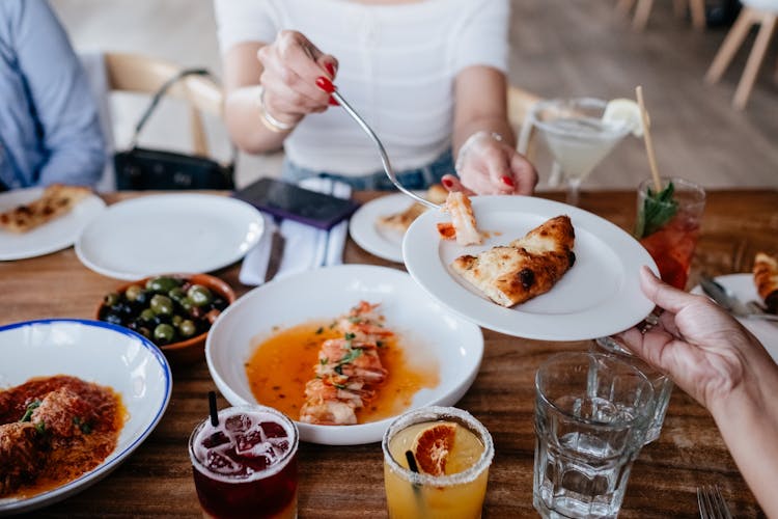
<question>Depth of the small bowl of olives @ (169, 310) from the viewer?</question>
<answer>around 96.4 cm</answer>
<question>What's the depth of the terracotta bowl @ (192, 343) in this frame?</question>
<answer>around 92.3 cm</answer>
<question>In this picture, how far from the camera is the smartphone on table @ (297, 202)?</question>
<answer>around 118.4 cm</answer>
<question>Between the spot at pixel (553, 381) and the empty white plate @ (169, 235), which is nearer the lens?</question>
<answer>the spot at pixel (553, 381)</answer>
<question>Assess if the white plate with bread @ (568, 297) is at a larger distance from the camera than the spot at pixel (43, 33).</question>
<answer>no</answer>
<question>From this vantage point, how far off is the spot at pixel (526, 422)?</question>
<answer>around 88.1 cm</answer>
